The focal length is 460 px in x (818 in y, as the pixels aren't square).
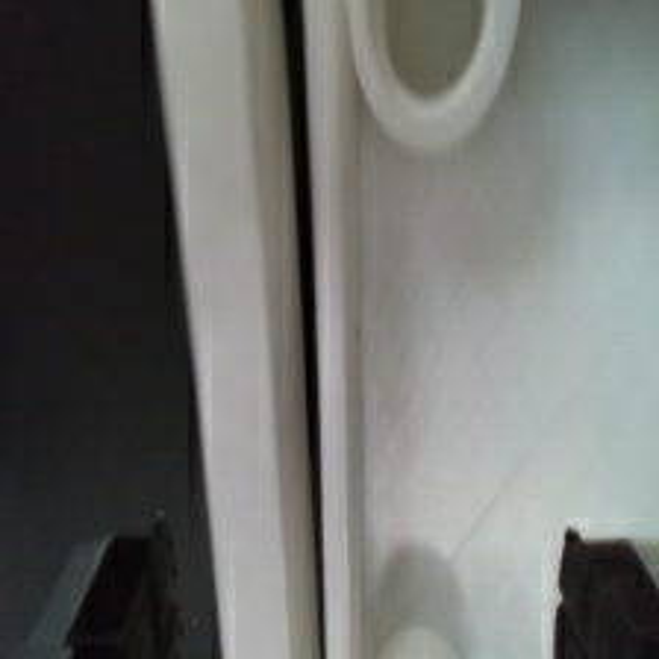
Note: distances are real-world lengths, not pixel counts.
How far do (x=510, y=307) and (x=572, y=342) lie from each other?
1.6 centimetres

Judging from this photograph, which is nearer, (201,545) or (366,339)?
(366,339)

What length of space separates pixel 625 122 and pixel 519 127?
2.4 cm

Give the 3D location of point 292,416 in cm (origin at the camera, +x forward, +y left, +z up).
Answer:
(11.7, 1.0, -1.3)

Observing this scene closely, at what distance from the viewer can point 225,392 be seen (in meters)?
0.114

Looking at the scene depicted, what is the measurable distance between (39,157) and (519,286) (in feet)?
0.478

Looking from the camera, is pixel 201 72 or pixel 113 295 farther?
pixel 113 295

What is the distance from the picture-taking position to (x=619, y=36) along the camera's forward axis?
0.106 m

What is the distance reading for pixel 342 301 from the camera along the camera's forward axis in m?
0.109

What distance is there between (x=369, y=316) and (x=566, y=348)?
2.04 inches

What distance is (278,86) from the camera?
10.8 centimetres

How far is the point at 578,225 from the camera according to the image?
116mm

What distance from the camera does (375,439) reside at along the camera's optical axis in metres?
0.137

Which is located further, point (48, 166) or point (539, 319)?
point (48, 166)

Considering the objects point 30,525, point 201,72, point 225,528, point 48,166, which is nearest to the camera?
point 201,72

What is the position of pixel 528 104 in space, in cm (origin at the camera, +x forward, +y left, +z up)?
(11.3, -4.7, 3.0)

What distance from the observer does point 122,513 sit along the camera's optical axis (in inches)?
6.52

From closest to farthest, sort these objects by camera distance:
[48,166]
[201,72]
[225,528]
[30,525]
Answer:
[201,72], [225,528], [48,166], [30,525]

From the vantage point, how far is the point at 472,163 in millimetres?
118

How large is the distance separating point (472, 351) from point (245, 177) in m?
0.066

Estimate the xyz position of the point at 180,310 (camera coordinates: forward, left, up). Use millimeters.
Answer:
(146, 48, 2)

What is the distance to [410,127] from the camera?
95 millimetres

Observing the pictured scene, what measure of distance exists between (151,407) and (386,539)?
0.081 metres
